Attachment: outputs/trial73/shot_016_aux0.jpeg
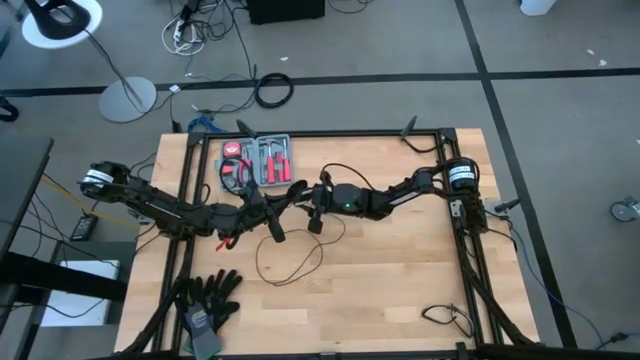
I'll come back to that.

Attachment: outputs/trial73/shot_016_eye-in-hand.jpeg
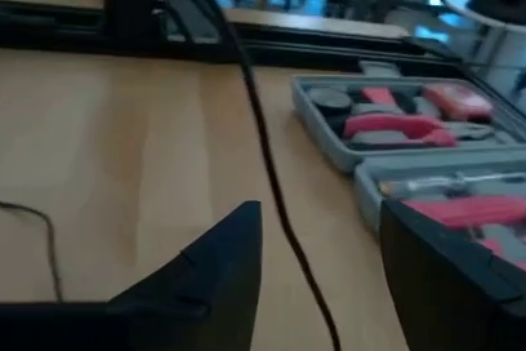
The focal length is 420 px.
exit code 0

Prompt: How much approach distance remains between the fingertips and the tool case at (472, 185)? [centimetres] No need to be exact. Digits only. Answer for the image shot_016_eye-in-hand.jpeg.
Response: 17

